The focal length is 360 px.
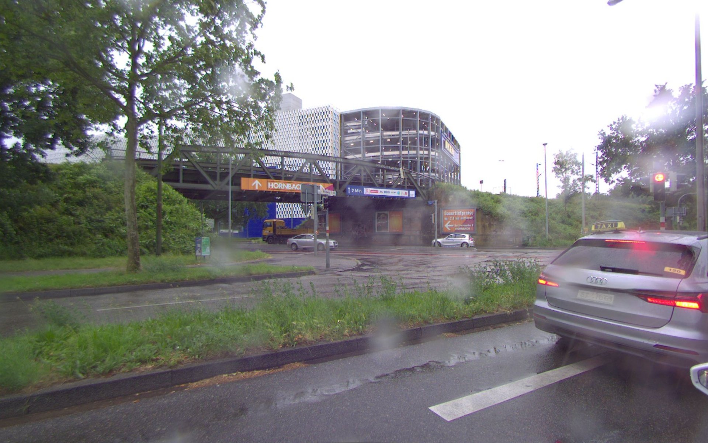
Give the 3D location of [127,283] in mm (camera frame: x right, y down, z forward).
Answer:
(-6357, 1571, 10043)

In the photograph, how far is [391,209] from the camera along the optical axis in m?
43.7

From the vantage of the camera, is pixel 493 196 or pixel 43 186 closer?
pixel 43 186

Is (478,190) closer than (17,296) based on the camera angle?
No

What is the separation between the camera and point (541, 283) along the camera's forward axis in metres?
4.36

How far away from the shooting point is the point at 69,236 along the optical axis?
65.2 ft

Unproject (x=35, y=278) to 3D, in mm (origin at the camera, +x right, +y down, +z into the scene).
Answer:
(-9381, 1516, 10616)

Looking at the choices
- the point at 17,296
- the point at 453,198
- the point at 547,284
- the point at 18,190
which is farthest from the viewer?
the point at 453,198

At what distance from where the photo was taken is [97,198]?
22.9 m

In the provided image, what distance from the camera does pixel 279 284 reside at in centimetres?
1322

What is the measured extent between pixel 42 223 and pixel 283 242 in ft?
55.2

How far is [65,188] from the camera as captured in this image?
22.9 metres

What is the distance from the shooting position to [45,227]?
65.5 feet

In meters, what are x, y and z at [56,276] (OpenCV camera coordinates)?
(-8.38, 1.40, 10.13)

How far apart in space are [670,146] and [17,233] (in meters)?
72.4

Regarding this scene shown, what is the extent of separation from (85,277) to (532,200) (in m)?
46.6

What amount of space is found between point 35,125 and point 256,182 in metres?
18.5

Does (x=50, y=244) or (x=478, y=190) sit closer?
(x=50, y=244)

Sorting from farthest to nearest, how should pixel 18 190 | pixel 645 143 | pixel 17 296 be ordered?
pixel 645 143, pixel 18 190, pixel 17 296

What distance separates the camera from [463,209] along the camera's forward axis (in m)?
40.2

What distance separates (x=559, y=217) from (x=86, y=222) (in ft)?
158

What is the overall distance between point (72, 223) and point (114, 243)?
9.93ft

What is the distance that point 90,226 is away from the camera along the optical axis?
20955mm
